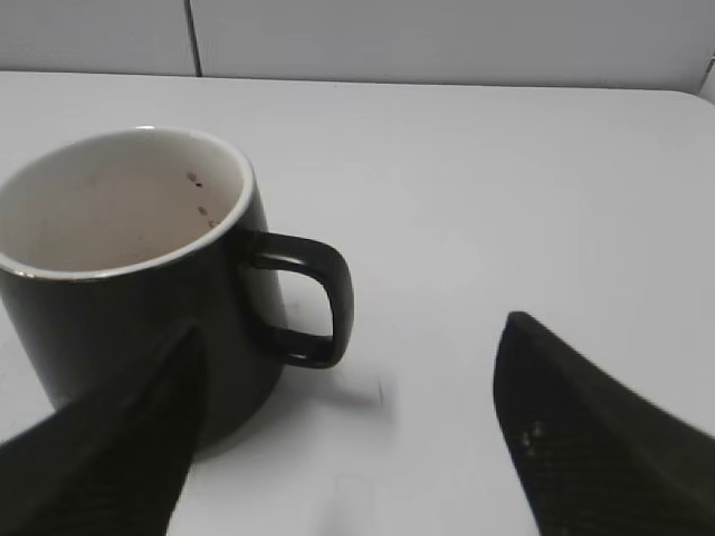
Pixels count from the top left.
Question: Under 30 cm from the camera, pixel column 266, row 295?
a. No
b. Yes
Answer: b

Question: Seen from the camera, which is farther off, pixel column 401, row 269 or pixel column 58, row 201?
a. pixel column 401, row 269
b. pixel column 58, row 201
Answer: a

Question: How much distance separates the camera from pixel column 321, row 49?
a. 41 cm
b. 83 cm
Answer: a

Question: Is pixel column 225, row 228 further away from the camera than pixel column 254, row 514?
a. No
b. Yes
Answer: a

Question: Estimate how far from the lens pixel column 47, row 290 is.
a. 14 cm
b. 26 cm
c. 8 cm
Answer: a

